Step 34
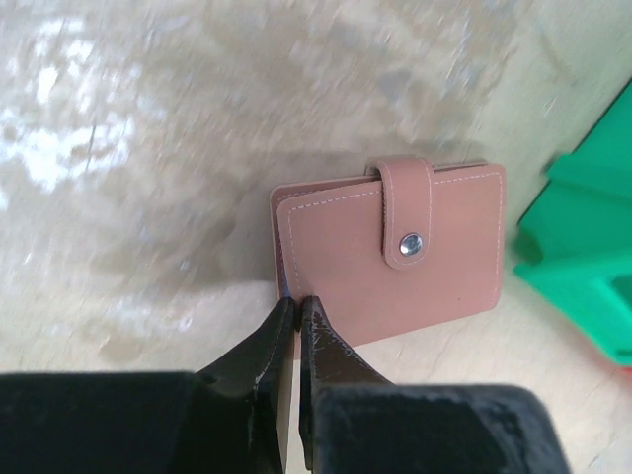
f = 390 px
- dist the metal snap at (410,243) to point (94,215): 12 cm
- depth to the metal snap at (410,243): 15 cm
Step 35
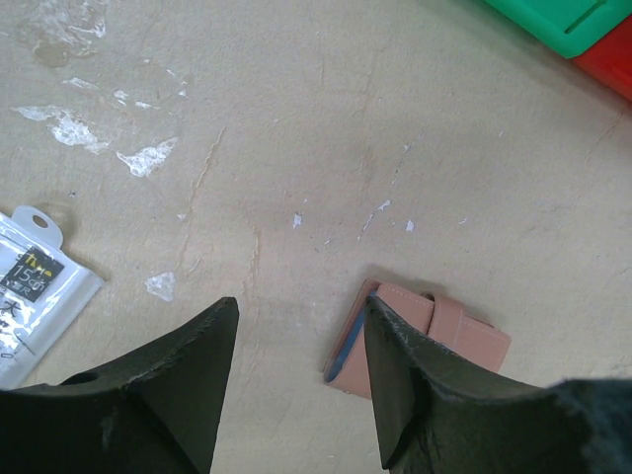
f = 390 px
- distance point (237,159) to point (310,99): 5 cm
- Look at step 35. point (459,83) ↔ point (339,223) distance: 11 cm
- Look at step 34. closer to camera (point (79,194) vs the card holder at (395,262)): Point (79,194)
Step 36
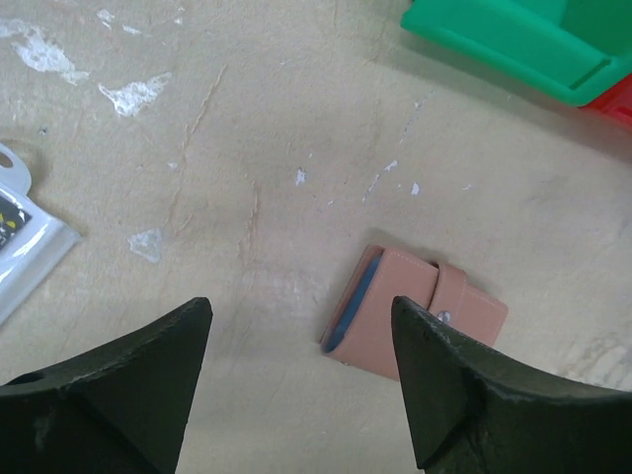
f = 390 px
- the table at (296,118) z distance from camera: 20 cm
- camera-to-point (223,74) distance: 18 cm
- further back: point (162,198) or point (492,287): Point (492,287)
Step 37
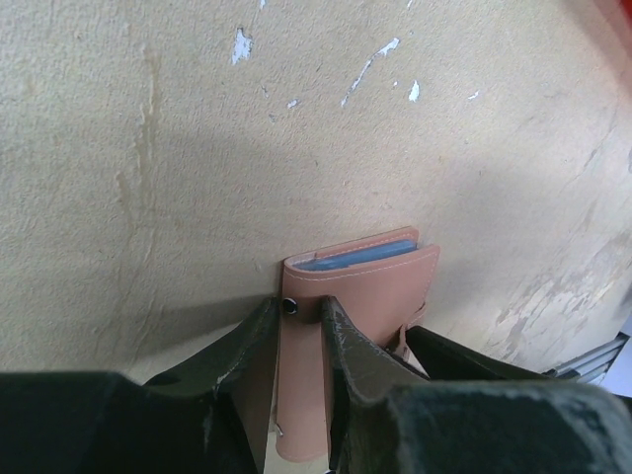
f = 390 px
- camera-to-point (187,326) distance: 13 cm
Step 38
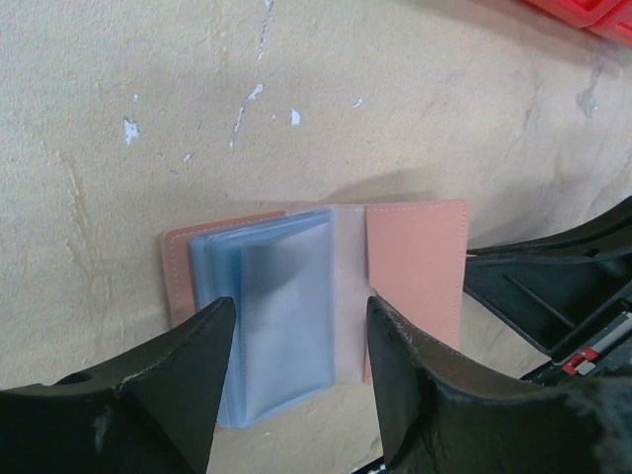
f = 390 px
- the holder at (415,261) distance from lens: 20 cm
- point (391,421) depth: 10 cm
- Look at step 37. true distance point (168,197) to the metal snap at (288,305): 6 cm
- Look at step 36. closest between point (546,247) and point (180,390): Point (180,390)
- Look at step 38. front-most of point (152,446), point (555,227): Point (152,446)
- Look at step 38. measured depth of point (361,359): 23 cm
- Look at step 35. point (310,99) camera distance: 21 cm
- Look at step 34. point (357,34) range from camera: 14 cm
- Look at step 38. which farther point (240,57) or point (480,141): Point (480,141)
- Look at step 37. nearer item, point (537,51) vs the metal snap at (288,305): The metal snap at (288,305)
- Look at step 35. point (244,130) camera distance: 21 cm
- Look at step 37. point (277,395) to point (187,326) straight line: 6 cm
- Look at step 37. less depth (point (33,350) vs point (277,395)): Point (33,350)
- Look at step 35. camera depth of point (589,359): 30 cm
